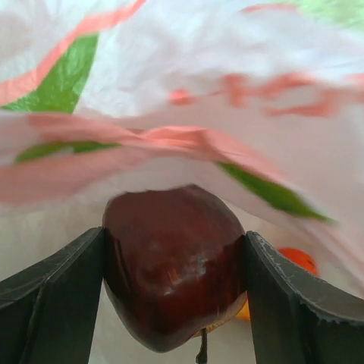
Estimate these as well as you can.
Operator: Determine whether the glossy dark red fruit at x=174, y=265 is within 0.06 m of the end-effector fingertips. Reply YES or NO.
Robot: YES
